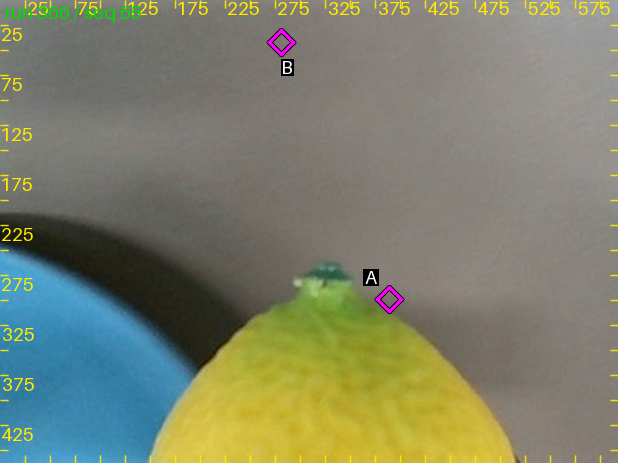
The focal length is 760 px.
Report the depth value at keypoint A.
Roughly 9.1 inches

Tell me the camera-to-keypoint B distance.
Roughly 8.3 inches

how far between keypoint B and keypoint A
Roughly 3.2 inches

